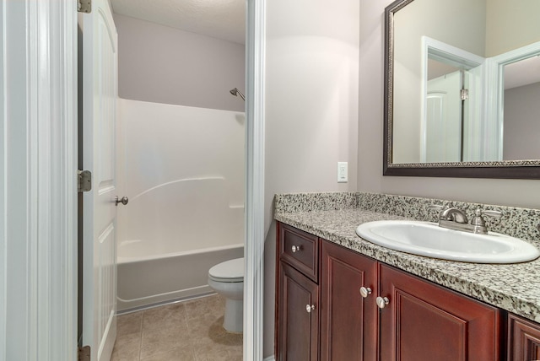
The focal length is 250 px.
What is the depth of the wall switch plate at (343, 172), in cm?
148.7
